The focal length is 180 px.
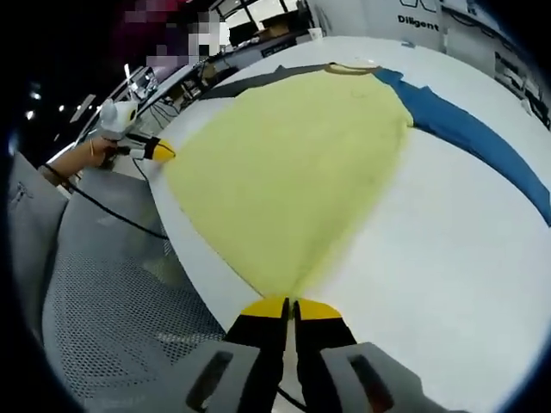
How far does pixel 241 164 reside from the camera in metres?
0.21

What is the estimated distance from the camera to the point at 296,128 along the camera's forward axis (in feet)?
0.69

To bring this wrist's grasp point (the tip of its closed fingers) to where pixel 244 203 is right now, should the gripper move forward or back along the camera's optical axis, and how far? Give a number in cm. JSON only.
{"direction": "forward", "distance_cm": 5.1}

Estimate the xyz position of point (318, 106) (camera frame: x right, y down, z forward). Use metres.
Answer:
(0.047, -0.155, 0.224)

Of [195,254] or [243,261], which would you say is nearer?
[243,261]

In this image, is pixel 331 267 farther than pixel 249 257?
No

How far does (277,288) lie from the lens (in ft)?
0.42

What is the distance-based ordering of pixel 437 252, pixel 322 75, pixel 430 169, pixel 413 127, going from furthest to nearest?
pixel 322 75 → pixel 413 127 → pixel 430 169 → pixel 437 252

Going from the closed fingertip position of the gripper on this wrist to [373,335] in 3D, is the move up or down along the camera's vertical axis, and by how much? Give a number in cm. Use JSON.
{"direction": "down", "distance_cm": 2.7}

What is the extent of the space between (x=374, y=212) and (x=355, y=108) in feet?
0.51

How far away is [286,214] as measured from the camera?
15.4cm

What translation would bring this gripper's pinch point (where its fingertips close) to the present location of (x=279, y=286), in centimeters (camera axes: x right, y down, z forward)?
(-1.6, -0.2, 0.0)

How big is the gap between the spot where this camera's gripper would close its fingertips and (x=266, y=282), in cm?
2.7

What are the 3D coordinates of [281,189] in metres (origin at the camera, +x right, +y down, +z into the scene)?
(-0.005, -0.023, 0.169)

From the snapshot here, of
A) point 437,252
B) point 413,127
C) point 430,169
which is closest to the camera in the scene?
point 437,252

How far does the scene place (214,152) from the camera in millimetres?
252

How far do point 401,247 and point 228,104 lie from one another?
0.43 meters

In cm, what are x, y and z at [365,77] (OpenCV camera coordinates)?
(15.0, -25.9, 24.5)

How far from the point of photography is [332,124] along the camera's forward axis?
0.19m

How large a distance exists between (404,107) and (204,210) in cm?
29.6

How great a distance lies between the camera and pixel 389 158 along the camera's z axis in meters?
0.15

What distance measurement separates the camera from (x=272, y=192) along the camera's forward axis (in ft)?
0.56

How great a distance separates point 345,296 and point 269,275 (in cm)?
5.9

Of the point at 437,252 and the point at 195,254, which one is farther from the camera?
the point at 195,254

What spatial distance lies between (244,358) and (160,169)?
1.303ft

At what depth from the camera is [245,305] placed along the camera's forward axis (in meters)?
0.13

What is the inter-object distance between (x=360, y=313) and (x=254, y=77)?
589mm
